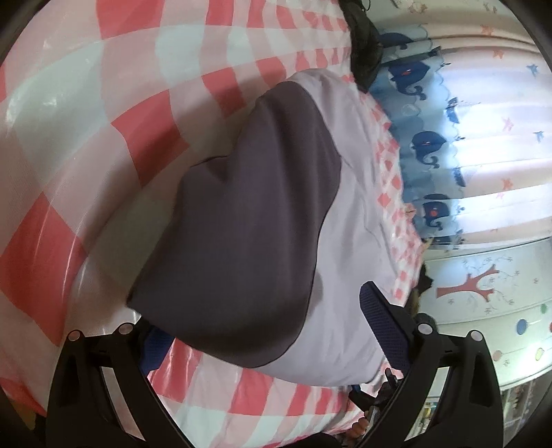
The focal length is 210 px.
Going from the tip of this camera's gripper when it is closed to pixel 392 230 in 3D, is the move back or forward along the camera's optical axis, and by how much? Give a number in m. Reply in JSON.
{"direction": "forward", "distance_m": 0.714}

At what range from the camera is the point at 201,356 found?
5.16 inches

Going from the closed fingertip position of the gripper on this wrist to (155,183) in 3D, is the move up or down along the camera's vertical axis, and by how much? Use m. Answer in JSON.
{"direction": "up", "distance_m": 0.061}

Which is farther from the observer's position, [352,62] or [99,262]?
[352,62]

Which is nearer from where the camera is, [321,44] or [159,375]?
[159,375]

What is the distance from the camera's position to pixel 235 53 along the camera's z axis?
17.2cm

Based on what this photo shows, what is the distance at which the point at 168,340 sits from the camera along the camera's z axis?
0.080 metres

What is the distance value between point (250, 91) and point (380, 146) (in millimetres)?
764

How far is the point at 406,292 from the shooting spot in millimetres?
1001

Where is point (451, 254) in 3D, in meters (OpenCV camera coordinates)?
(1.628, 0.264, 1.431)

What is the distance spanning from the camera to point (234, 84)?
177mm

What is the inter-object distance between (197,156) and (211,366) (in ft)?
0.525

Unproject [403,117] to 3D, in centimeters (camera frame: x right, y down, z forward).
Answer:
(65.2, -54.4, 82.8)

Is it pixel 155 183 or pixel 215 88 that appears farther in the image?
pixel 215 88

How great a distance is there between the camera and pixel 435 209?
46.72 inches

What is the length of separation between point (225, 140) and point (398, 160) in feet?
3.209

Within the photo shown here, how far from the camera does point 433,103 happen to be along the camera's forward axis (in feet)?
2.242

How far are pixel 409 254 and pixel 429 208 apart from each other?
437 mm

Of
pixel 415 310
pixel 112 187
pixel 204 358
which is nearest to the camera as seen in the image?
pixel 112 187

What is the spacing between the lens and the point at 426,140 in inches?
33.72

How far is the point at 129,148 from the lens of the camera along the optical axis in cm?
9.3

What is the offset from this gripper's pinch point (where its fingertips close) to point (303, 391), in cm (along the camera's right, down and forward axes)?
(4.1, 19.6, 9.8)

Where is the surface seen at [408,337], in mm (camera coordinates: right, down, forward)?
(53, 44, 62)

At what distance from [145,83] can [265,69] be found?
186 millimetres

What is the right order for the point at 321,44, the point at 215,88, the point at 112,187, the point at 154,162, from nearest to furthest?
the point at 112,187
the point at 154,162
the point at 215,88
the point at 321,44

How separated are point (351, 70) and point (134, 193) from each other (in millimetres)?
892

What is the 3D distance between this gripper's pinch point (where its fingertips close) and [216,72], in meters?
0.183
